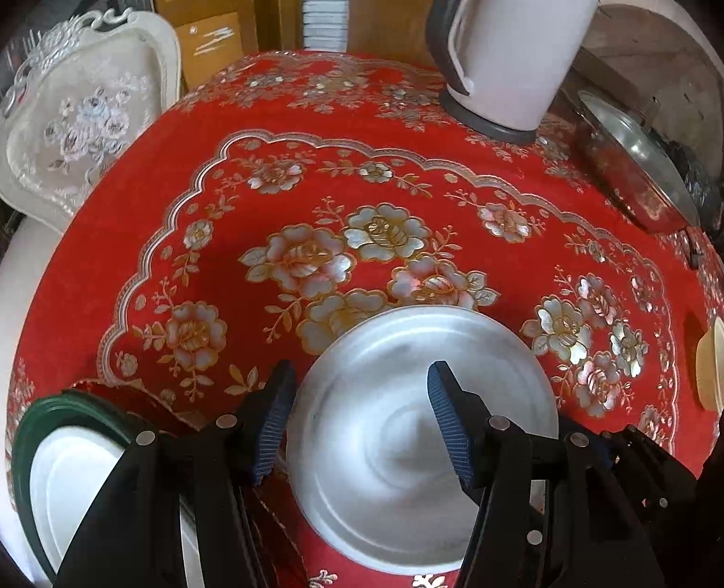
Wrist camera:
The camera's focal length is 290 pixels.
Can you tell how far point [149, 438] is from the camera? About 2.5 inches.
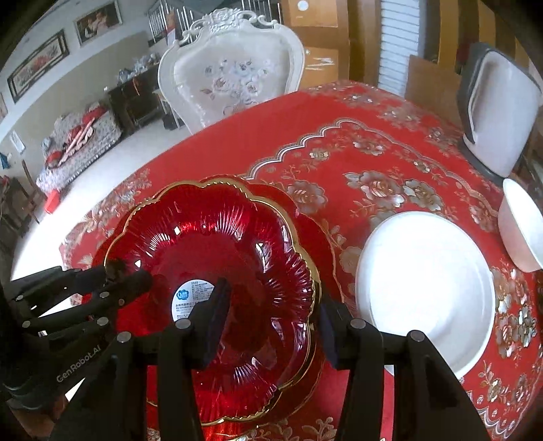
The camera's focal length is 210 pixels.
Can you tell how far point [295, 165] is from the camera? About 9.8 inches.
